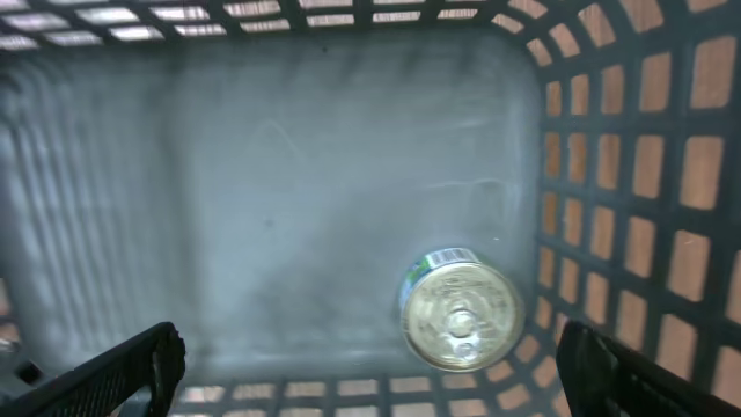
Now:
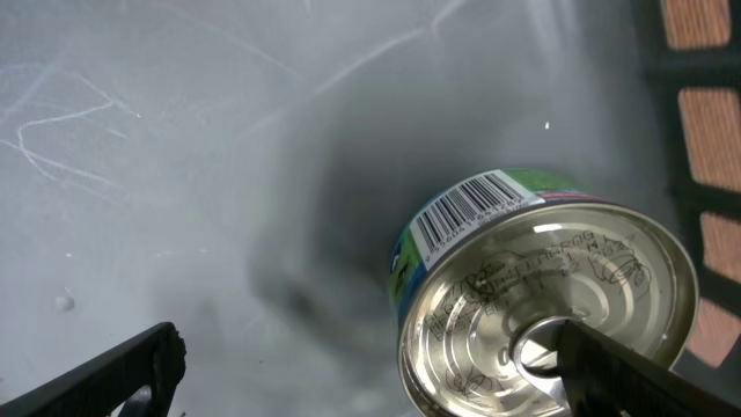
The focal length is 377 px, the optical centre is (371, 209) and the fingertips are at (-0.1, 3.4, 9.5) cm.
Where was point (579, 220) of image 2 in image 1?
[489, 276]
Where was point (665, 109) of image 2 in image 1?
[536, 252]
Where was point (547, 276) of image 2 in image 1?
[471, 292]
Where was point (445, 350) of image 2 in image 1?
[423, 307]
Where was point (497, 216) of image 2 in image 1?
[463, 261]
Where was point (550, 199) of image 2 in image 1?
[482, 265]
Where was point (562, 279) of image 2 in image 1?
[475, 296]
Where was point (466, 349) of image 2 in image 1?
[430, 310]
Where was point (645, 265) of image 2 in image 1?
[506, 305]
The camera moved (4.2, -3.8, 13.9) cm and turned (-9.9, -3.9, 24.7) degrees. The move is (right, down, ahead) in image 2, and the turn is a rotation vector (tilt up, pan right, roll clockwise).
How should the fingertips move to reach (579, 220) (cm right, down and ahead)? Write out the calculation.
Match in image 1: (489, 276)
Lens distortion: small
Corrected for the turn = (489, 276) rotated by (9.9, 3.9, -24.7) degrees = (520, 151)
Parallax in y = 151 - 220 = -69 px
Pixels from centre = 151 - 209 = -58 px
Depth = (focal length * move down - pixels from centre * move ahead) / parallax = (377 * (-3.8) - (-58) * 13.9) / (-69) = (-1432.6 - (-806.2)) / (-69) = -626.4 / (-69) = 9.1 cm
Right of the camera = (x - centre x) * depth / focal length = (579 - 371) * 9.1 / 377 = 5.0 cm
Down from the camera = (y - centre y) * depth / focal length = (220 - 209) * 9.1 / 377 = 0.3 cm
Offset = (right, down, depth) - fingertips = (5.0, 0.3, 9.1) - (-0.1, 3.4, 9.5) = (5.1, -3.1, -0.4) cm
Between the fingers? no
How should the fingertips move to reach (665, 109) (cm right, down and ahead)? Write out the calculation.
Match in image 1: (536, 252)
Lens distortion: small
Corrected for the turn = (536, 252) rotated by (9.9, 3.9, -24.7) degrees = (558, 107)
Parallax in x = 558 - 665 = -107 px
Pixels from centre = 558 - 371 = 187 px
Depth = (focal length * move right - pixels from centre * move ahead) / parallax = (377 * 4.2 - 187 * 13.9) / (-107) = (1583.4 - 2599.3) / (-107) = -1015.9 / (-107) = 9.5 cm
Right of the camera = (x - centre x) * depth / focal length = (665 - 371) * 9.5 / 377 = 7.4 cm
Down from the camera = (y - centre y) * depth / focal length = (109 - 209) * 9.5 / 377 = -2.5 cm
Offset = (right, down, depth) - fingertips = (7.4, -2.5, 9.5) - (-0.1, 3.4, 9.5) = (7.5, -5.9, 0.0) cm
Between the fingers? no
